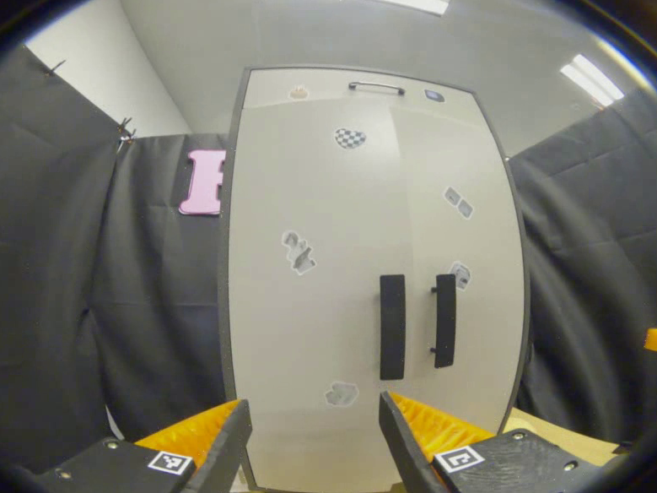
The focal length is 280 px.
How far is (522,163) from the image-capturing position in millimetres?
823

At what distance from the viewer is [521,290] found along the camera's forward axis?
40.0 cm

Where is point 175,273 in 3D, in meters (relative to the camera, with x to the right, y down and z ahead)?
(-0.561, 0.108, 0.875)

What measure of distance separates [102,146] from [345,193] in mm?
1180

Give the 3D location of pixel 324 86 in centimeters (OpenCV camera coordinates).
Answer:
(0.0, -37.5, 46.6)

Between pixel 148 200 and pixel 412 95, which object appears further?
pixel 148 200

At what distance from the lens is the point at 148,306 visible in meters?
0.794

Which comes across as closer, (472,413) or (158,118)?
(472,413)

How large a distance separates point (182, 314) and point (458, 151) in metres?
0.991

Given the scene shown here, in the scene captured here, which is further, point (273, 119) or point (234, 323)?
point (273, 119)

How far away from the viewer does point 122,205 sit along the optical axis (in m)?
0.859

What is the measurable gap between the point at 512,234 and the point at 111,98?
2.242 m

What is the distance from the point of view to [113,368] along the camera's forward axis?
0.646 meters

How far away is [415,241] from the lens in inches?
15.25

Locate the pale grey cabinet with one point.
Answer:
(314,294)

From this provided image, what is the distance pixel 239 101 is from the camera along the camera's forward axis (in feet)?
1.443

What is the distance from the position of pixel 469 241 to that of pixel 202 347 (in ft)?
2.974

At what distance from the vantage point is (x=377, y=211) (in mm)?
392
